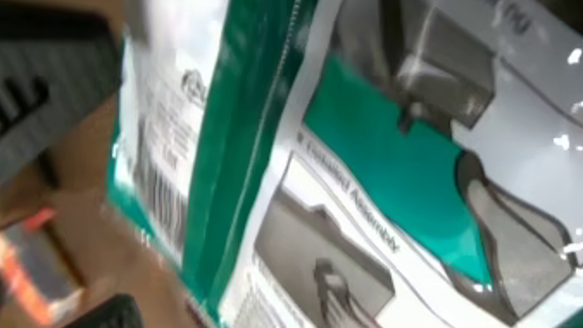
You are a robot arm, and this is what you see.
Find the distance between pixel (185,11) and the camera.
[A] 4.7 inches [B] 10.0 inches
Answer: A
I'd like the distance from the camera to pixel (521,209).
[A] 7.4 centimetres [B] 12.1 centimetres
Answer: A
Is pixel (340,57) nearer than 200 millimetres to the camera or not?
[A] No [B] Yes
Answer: B
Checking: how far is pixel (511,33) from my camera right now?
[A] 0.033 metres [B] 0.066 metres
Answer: B
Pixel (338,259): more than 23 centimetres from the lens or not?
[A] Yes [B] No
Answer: B
